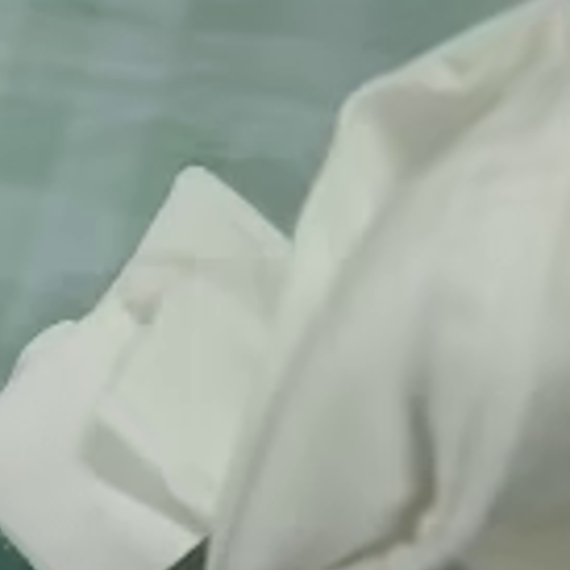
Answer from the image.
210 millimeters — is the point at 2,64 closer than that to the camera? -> no
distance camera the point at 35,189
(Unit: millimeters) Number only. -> 441
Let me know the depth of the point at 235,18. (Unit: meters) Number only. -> 0.424
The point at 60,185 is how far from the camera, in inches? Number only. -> 17.2
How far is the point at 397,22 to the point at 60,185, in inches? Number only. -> 6.4
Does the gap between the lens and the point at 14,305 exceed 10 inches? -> yes
